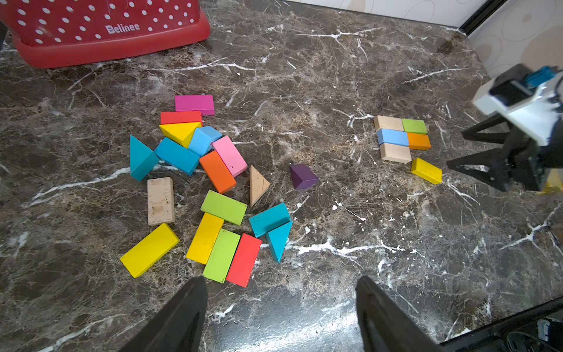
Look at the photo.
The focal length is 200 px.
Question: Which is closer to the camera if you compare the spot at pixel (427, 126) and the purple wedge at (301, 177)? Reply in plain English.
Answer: When the spot at pixel (427, 126) and the purple wedge at (301, 177) are compared by distance to the camera, the closer is the purple wedge at (301, 177).

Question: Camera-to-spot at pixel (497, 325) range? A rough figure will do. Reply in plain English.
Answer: The range from the camera to the spot at pixel (497, 325) is 0.34 meters.

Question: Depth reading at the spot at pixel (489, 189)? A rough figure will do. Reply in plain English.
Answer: The spot at pixel (489, 189) is at a depth of 0.44 meters.

